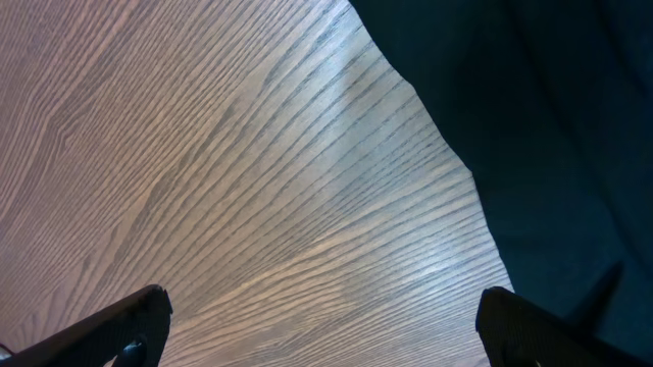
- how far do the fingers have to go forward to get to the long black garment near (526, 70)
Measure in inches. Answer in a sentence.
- In the gripper's forward direction, the gap from the tips to the long black garment near (526, 70) measures 3.9 inches.
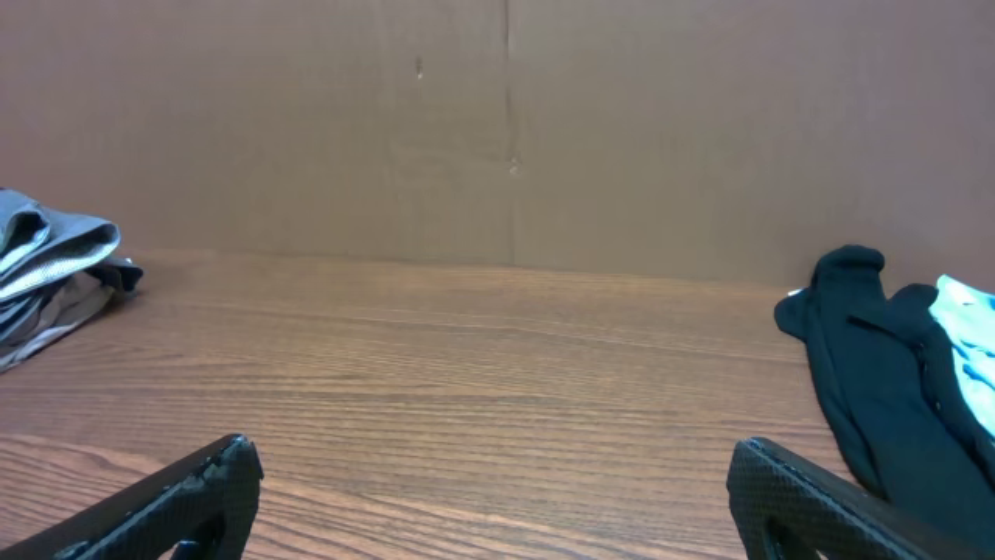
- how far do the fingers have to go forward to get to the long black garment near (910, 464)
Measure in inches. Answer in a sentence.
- In the gripper's forward direction, the gap from the tips to the long black garment near (910, 464) measures 6.4 inches.
